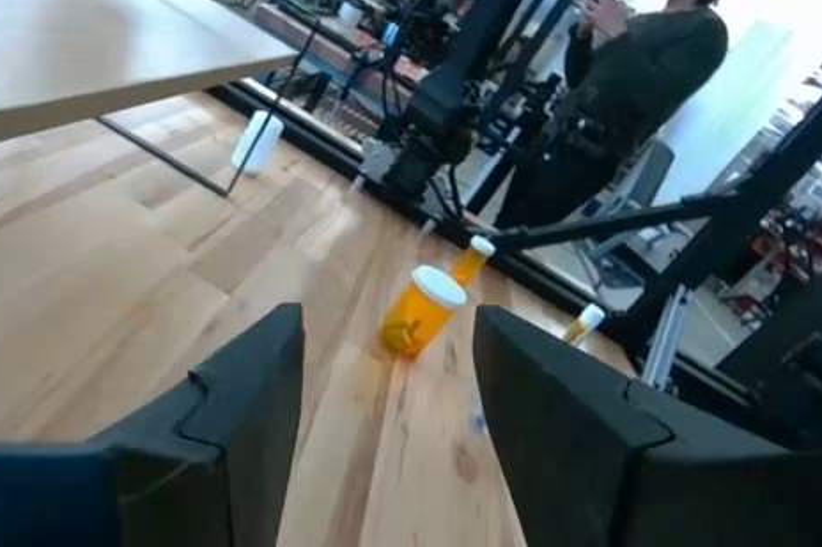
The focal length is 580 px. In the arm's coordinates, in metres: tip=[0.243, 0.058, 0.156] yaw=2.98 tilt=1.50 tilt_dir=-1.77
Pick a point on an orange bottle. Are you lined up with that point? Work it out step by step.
Orange bottle: at (424, 308)
Where the gripper would land, going straight down: below the image
Gap right in the image ~ 0.123 m
Gap up in the image ~ 0.282 m
Image right, in the arm's axes = (cos(yaw), sin(yaw)) = (cos(2.98), sin(2.98)) = (-0.987, 0.161)
Image up, in the arm's axes = (-sin(yaw), cos(yaw)) = (-0.161, -0.987)
Move = gap right * image right + gap up * image up = 0.123 * (-0.987, 0.161) + 0.282 * (-0.161, -0.987) = (-0.167, -0.259) m
Target = tip + move = (0.243, 0.058) + (-0.167, -0.259) = (0.076, -0.201) m
Distance to move = sqrt((-0.167)**2 + (-0.259)**2) = 0.308 m
Lined up (within 0.02 m)? 0.308 >= 0.02, so no
